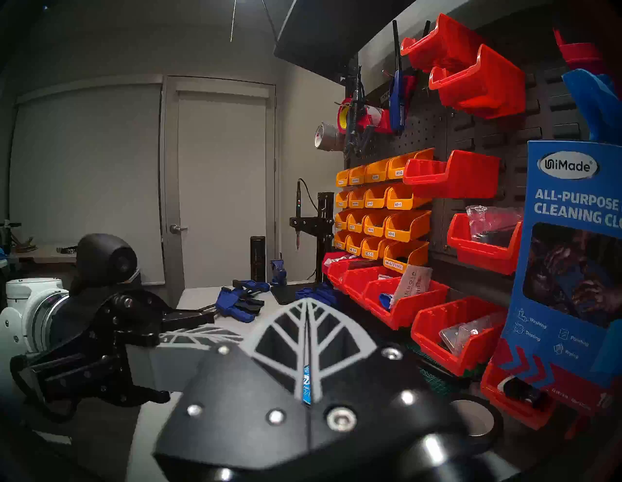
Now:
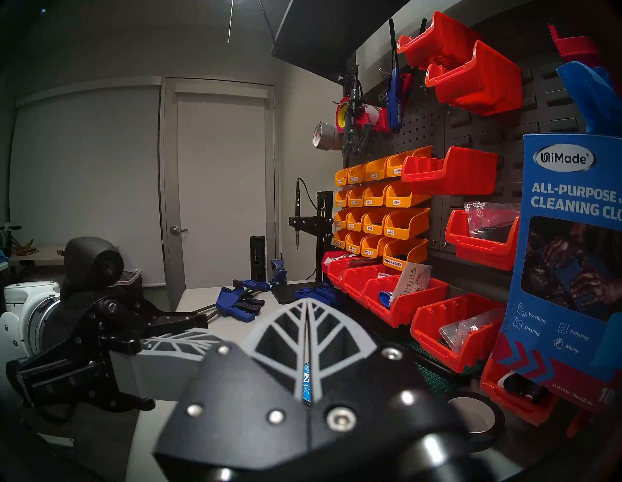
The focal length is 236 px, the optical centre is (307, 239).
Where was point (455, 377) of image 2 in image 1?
[454, 380]
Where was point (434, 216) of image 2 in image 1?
[435, 218]
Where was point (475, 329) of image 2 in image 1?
[476, 332]
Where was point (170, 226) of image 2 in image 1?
[169, 224]
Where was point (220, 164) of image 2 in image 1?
[221, 164]
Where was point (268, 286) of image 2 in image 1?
[267, 286]
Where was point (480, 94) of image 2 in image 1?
[484, 98]
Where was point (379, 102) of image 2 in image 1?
[381, 103]
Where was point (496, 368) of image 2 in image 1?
[496, 372]
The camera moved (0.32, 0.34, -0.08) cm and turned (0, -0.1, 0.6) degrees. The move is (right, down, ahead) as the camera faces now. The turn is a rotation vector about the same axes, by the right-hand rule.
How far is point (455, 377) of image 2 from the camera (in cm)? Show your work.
Match in image 1: (454, 380)
Lens distortion: too large to triangulate
Depth by eye ≈ 39.9 cm
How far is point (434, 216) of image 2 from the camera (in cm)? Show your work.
Match in image 1: (435, 218)
Lens distortion: small
Without the rotation = (435, 218) rotated by (0, 0.1, -0.6) degrees = (435, 217)
Disparity in x = 435 - 434 = 1 px, too small to triangulate
Depth by eye ≈ 55.5 cm
